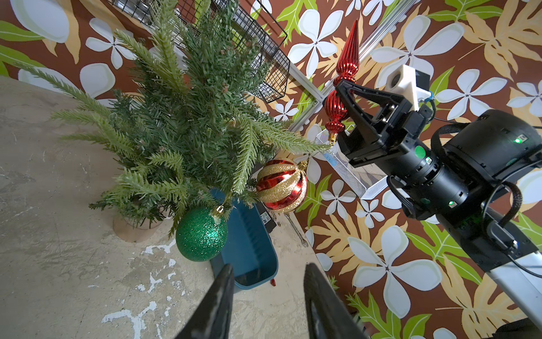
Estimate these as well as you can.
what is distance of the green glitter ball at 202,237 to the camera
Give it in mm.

about 199 mm

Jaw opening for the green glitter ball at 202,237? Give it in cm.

about 5.5 cm

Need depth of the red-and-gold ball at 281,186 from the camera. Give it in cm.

about 24.7 cm

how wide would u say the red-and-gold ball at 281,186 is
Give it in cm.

about 6.8 cm

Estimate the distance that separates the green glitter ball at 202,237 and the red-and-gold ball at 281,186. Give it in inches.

about 4.3 in

